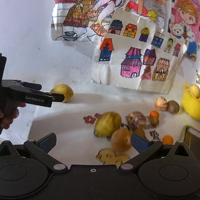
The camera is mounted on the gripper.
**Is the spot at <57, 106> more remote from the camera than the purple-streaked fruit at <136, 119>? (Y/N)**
Y

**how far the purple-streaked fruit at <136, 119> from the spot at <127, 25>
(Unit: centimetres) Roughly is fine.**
around 28 cm

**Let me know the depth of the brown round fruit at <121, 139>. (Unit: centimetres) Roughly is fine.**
around 21 cm

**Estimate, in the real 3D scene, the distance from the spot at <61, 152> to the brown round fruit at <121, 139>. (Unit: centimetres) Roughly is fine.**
around 12 cm

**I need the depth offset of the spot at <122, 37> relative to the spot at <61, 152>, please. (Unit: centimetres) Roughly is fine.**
around 12 cm

